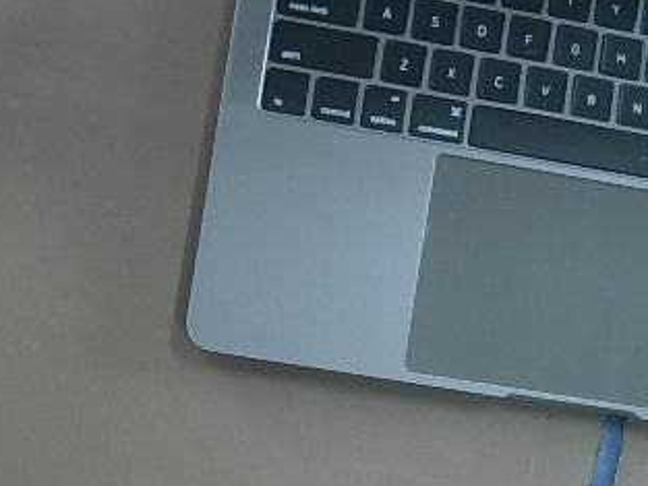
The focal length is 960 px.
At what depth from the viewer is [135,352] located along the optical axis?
35.8 cm

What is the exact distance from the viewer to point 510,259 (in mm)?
381

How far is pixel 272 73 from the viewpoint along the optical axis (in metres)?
0.37

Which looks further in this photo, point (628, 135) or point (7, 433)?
point (628, 135)

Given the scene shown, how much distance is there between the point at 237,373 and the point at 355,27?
141 millimetres

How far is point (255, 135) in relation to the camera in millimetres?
370

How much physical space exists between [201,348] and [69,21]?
0.13 metres

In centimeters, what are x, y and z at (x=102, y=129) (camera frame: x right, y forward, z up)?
(-8.4, 36.4, 4.3)

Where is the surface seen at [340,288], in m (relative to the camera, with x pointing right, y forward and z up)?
(0.006, 0.369, -0.018)

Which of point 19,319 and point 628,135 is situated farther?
point 628,135

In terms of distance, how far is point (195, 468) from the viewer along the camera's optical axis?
0.36 metres

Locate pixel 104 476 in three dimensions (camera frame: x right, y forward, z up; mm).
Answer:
(-82, 351, -87)

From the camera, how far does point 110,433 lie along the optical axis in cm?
35.3

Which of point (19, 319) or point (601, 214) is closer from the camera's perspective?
point (19, 319)

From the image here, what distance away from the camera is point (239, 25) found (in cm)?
37.3

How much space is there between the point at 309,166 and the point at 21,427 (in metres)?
0.15

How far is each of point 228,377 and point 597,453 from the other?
0.491 feet

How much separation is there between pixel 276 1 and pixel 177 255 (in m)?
0.10

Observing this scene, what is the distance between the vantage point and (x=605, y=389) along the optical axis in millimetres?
383

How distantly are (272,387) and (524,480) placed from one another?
0.11m

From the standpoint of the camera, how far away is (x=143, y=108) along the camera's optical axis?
0.37 meters
